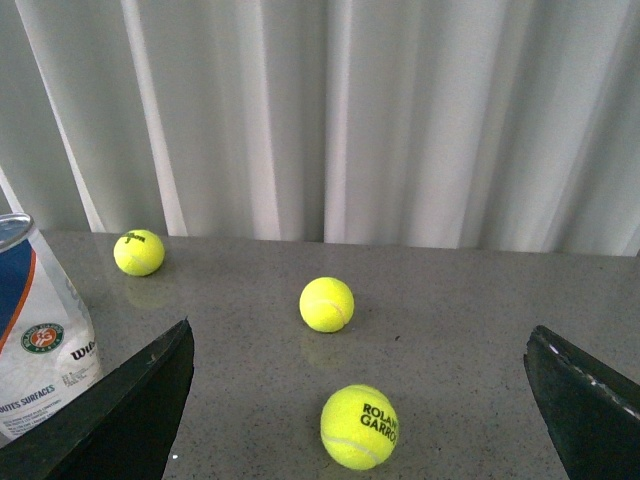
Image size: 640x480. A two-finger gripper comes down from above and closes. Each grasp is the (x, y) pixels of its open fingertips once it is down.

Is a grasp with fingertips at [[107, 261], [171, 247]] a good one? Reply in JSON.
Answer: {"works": true}

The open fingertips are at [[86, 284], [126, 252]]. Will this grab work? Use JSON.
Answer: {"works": false, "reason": "finger_hits_object"}

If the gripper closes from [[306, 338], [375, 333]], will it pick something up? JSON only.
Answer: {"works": false, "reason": "misses"}

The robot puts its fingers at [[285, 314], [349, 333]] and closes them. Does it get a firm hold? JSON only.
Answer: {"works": false, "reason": "slips"}

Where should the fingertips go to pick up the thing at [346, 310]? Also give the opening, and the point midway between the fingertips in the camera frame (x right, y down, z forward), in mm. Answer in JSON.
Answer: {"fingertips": [[293, 304], [360, 308]], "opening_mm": 82, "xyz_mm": [8, 76, 491]}

